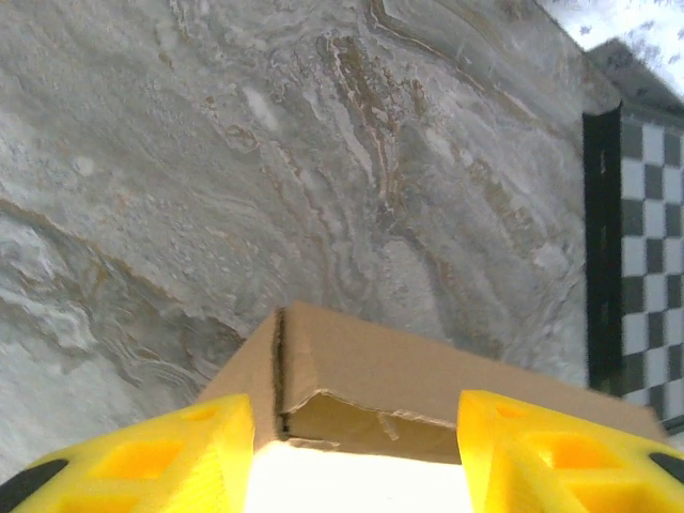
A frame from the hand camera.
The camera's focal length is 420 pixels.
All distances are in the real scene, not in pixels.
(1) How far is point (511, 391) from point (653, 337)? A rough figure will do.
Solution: 0.35 metres
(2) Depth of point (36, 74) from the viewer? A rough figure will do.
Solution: 0.23 metres
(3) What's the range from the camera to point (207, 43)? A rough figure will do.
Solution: 0.27 metres
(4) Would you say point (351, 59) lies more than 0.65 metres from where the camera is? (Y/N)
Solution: N
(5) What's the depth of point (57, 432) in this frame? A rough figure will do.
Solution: 0.23 metres
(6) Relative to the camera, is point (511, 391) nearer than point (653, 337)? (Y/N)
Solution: Y
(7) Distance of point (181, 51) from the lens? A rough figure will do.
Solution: 0.26 metres
